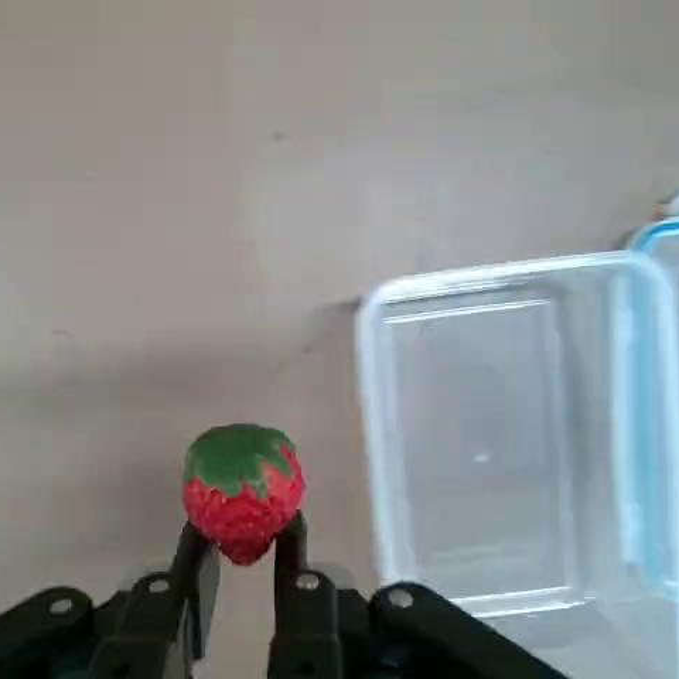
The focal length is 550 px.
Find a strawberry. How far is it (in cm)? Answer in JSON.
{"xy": [242, 492], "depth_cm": 13.3}
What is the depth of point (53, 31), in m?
0.280
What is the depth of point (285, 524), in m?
0.137
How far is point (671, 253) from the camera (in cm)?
27.9
